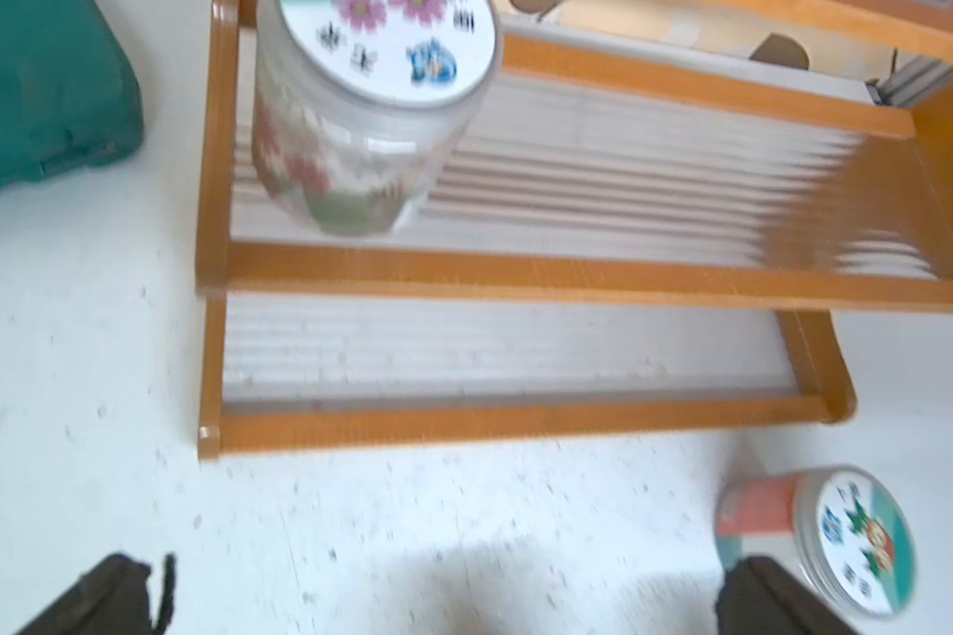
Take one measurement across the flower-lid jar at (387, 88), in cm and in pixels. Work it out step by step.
Actual size ~ 7.4 cm
Opposite edges: (257, 58), (476, 109)
Apparent size = sqrt((476 - 257)**2 + (109 - 58)**2) = 225 px
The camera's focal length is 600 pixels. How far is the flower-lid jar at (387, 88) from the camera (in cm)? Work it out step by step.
Distance = focal length * actual size / apparent size = 600 * 7.4 / 225 = 19.7 cm
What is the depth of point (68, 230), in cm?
36.9
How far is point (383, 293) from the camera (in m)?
0.25
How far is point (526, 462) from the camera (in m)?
0.41
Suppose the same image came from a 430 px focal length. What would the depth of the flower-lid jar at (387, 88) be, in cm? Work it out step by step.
Distance = focal length * actual size / apparent size = 430 * 7.4 / 225 = 14.1 cm
